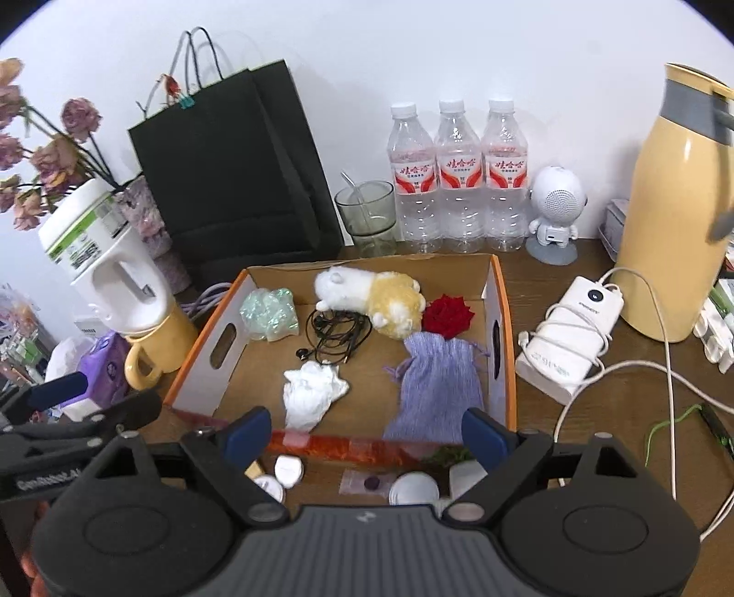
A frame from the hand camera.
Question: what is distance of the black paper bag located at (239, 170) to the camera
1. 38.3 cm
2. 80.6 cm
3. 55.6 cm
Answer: 1

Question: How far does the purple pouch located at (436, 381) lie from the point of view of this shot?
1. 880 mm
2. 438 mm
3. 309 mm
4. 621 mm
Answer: 3

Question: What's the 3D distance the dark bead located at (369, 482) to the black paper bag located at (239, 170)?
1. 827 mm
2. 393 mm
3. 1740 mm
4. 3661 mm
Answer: 2

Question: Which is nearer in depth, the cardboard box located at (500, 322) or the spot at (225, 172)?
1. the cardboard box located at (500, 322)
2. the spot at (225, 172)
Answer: 1

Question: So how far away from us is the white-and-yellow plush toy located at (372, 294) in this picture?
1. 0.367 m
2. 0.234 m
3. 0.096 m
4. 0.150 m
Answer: 1

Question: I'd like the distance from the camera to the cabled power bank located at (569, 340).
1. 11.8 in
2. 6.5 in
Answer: 1

